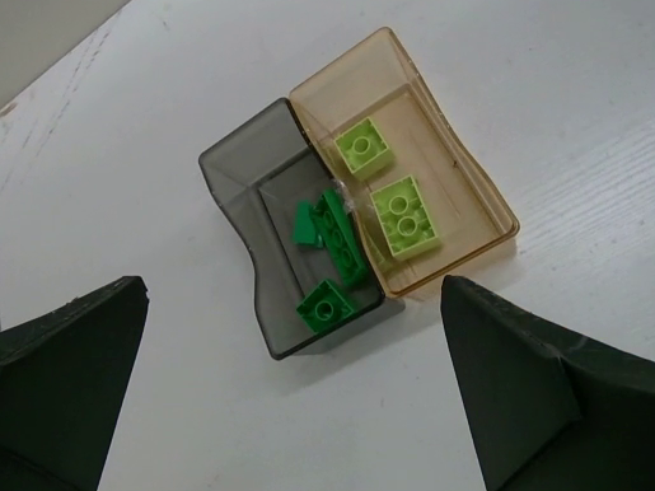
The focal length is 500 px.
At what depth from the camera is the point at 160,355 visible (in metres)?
0.41

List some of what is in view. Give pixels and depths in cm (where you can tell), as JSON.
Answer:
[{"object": "one-stud brick", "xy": [363, 148], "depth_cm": 36.0}, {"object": "amber bin", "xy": [448, 130]}, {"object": "two-stud brick", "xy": [406, 216], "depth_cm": 32.7}, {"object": "smoky grey bin", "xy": [232, 181], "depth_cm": 38.3}]

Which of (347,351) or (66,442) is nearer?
(66,442)

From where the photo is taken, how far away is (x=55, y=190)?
51.0 centimetres

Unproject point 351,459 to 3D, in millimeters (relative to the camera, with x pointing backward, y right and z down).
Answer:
(-333, 16, 142)

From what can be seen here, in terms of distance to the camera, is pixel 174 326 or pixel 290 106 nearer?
pixel 290 106

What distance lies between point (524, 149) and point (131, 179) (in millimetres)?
346

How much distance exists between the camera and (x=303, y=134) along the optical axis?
1.069 feet

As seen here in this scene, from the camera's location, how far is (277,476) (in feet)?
1.15

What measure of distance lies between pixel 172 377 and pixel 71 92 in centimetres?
34.3

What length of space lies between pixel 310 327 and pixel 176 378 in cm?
13.8

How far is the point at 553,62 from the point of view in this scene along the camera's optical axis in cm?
33.4

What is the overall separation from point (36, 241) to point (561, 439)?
54.7cm

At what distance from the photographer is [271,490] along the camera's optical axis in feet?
1.15

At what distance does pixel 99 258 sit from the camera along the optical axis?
464mm

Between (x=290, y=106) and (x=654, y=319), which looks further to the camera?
(x=290, y=106)

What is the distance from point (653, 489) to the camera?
64 mm

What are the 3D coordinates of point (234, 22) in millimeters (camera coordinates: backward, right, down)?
(-457, -87, -209)
